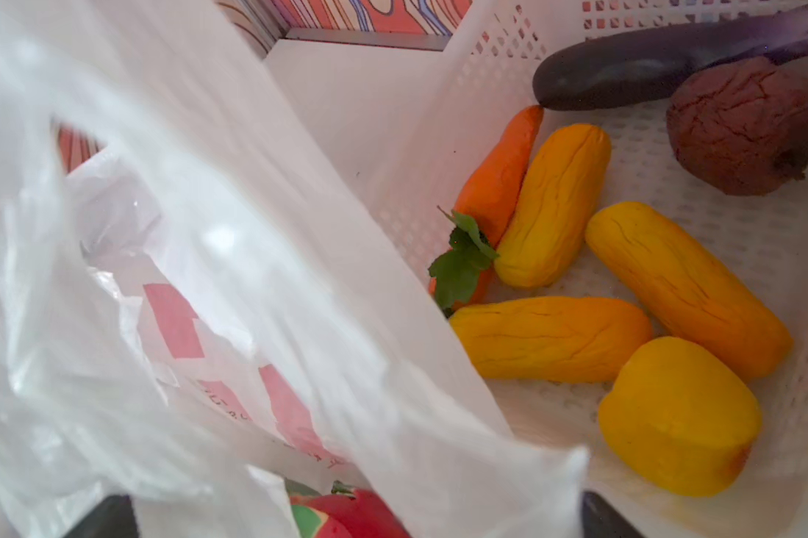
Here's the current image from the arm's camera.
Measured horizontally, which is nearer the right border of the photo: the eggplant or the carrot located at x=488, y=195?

the eggplant

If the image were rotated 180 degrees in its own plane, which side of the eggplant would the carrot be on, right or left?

right

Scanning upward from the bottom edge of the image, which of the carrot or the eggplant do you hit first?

the carrot

